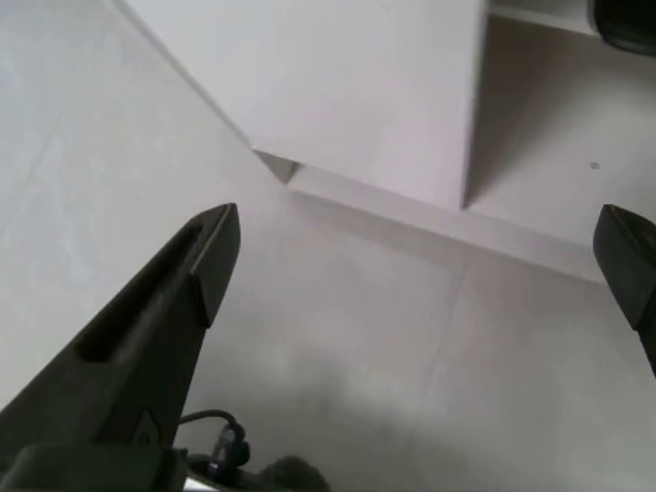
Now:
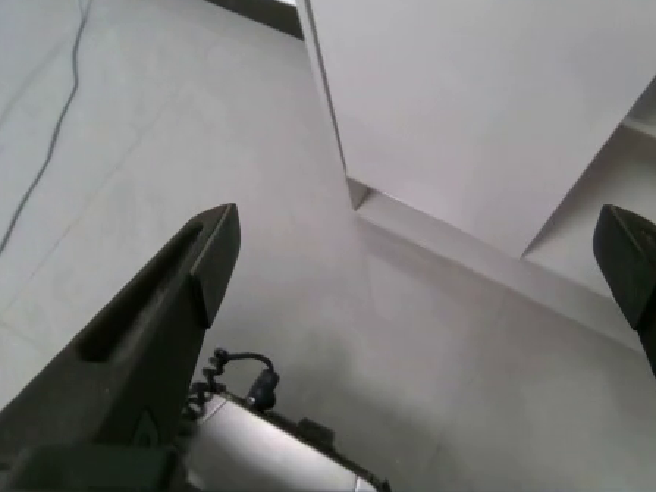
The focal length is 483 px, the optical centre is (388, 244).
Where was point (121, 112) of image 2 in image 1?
[24, 117]
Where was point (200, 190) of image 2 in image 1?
[120, 189]
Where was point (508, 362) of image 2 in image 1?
[480, 326]
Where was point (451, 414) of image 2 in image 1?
[423, 394]
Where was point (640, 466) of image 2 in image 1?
[641, 421]
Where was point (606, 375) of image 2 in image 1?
[593, 324]
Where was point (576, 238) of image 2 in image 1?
[528, 176]
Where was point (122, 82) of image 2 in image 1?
[20, 84]
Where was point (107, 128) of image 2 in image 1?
[13, 138]
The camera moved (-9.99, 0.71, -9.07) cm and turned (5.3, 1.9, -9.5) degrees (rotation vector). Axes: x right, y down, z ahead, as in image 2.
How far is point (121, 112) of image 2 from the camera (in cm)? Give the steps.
Same point in image 1: (24, 117)
Lens distortion: small
Corrected for the turn = (24, 117) rotated by (-5.3, -1.9, 9.5) degrees = (31, 102)
Disparity in x = 31 - 121 = -90 px
Pixels from centre = 31 - 388 = -357 px
Depth = (focal length × move right - pixels from centre × move ahead) / disparity = (483 × (-9.99) - (-357) × (-9.07)) / (-90) = (-4825.17 - 3237.99) / (-90) = -8063.16 / (-90) = 89.6 cm
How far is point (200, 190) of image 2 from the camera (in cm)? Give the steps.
Same point in image 1: (120, 189)
Lens distortion: small
Corrected for the turn = (120, 189) rotated by (-5.3, -1.9, 9.5) degrees = (111, 188)
Disparity in x = 111 - 200 = -89 px
Pixels from centre = 111 - 388 = -277 px
Depth = (focal length × move right - pixels from centre × move ahead) / disparity = (483 × (-9.99) - (-277) × (-9.07)) / (-89) = (-4825.17 - 2512.39) / (-89) = -7337.56 / (-89) = 82.4 cm
